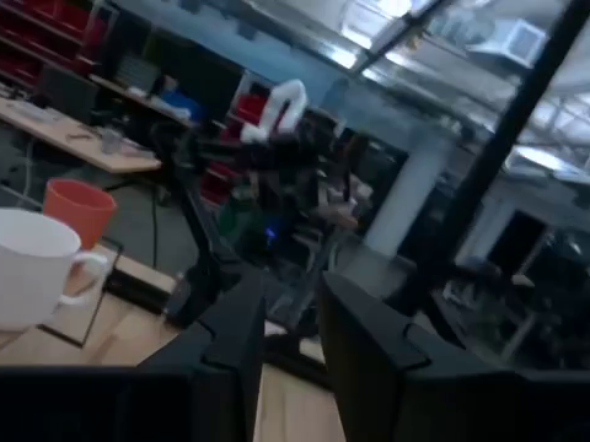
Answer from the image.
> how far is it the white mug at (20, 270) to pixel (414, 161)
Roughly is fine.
4.7 m.
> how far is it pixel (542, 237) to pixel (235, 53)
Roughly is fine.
4.0 m.
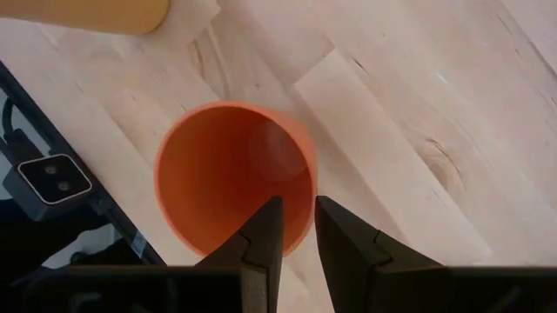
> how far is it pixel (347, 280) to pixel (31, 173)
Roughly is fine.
0.3 m.
